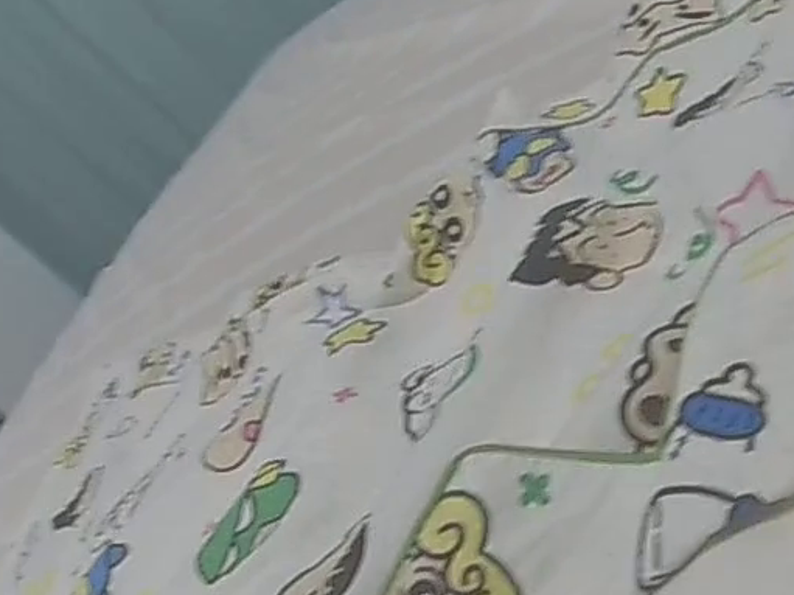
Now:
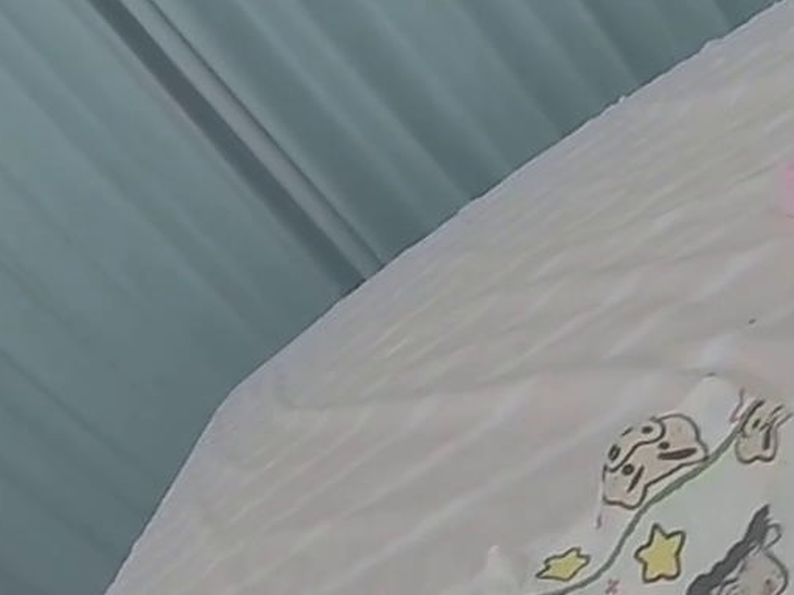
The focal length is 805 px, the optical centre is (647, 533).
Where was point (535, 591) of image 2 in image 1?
[536, 124]
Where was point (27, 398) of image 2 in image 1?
[77, 50]
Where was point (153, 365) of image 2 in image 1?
[208, 20]
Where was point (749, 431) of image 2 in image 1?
out of view
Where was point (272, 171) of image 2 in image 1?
out of view
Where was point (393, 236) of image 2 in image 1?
out of view
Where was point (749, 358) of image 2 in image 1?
out of view
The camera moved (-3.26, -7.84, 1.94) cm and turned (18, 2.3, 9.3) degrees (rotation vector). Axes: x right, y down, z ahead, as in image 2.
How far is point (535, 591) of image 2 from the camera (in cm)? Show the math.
Same point in image 1: (536, 124)
Lens distortion: too large to triangulate
Depth ≈ 32.4 cm
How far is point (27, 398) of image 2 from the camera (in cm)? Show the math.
Same point in image 1: (77, 50)
Lens distortion: too large to triangulate
Depth ≈ 165.3 cm
